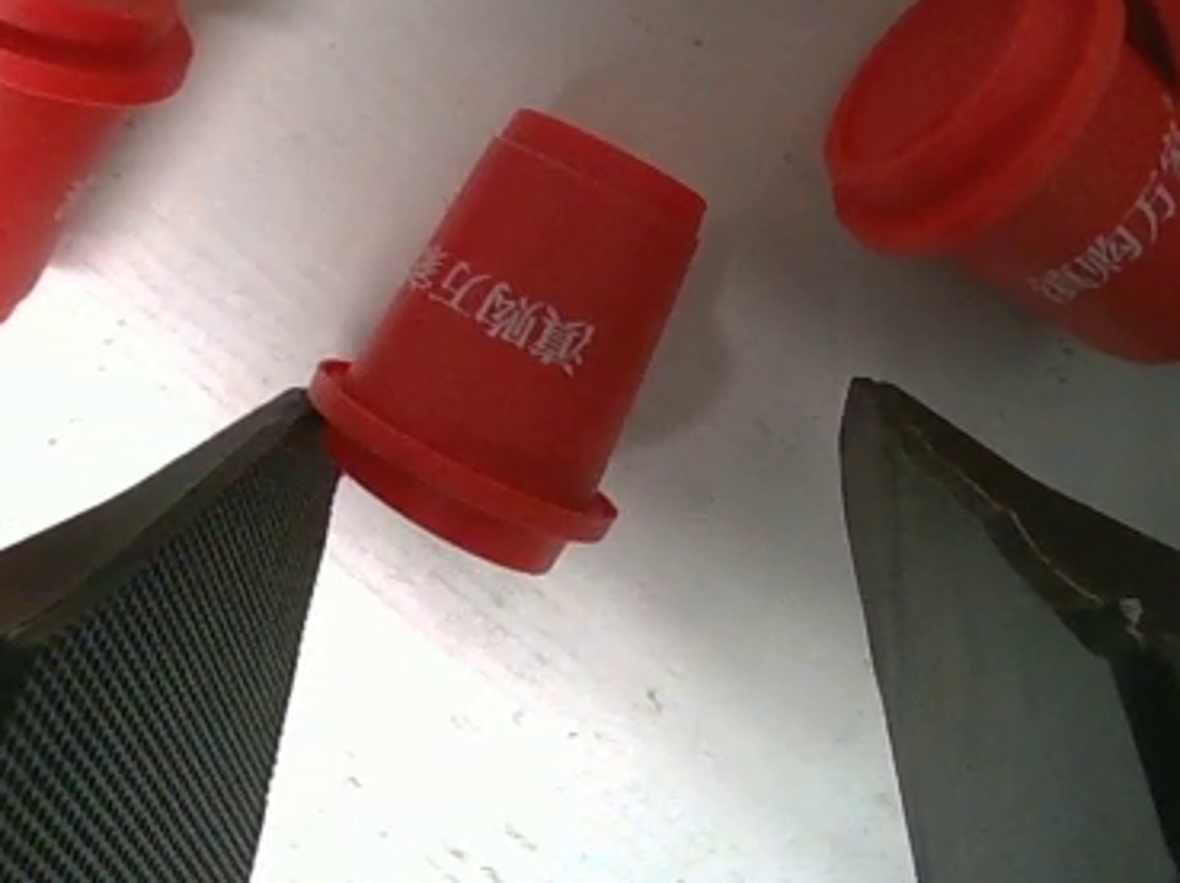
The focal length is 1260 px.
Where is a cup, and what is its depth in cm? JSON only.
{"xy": [478, 414], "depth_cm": 12.7}
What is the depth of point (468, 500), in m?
0.125
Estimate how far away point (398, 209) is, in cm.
15.2
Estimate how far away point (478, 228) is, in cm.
13.1
